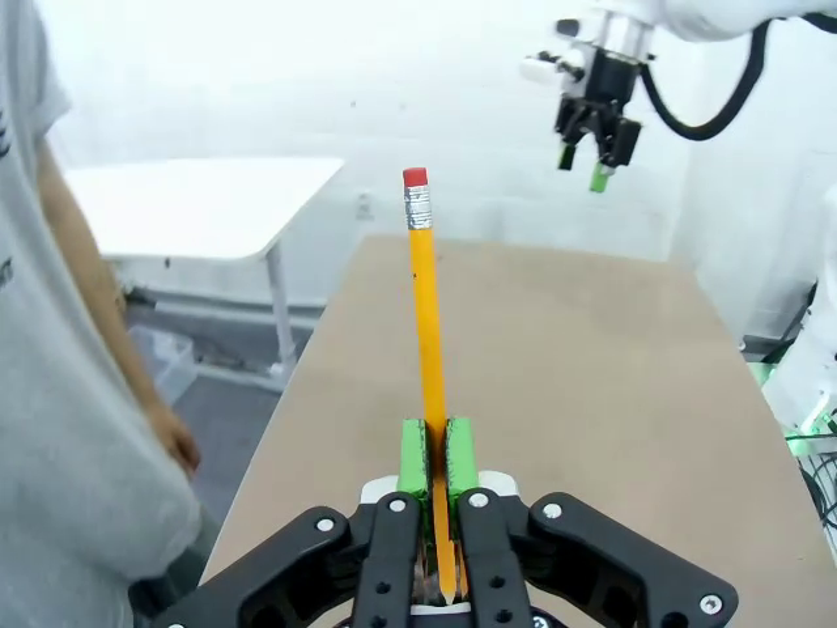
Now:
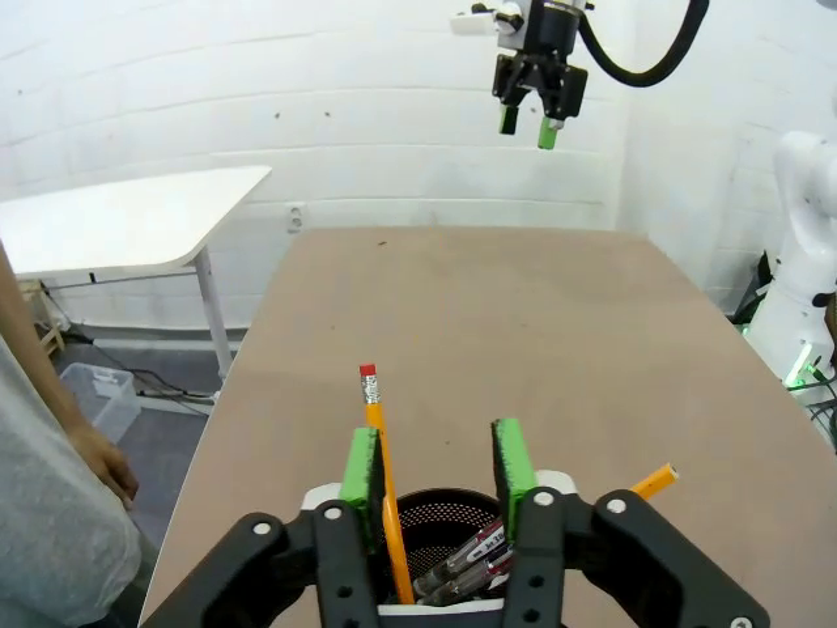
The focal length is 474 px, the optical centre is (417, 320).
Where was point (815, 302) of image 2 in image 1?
[835, 357]
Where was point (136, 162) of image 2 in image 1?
[211, 140]
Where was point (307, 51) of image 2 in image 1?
[384, 46]
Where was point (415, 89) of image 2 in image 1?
[487, 91]
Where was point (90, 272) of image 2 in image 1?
[167, 257]
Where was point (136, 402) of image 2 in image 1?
[194, 368]
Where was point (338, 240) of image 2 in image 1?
[402, 249]
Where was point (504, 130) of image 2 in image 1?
[562, 165]
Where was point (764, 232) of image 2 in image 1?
[818, 261]
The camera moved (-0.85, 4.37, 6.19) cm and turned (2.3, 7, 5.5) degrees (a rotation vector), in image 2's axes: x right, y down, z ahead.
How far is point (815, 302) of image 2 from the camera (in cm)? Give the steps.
Match in image 1: (835, 357)
Lens distortion: too large to triangulate
Depth ≈ 53.1 cm
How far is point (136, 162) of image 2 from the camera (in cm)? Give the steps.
Match in image 1: (211, 140)
Lens distortion: too large to triangulate
Depth ≈ 153.2 cm
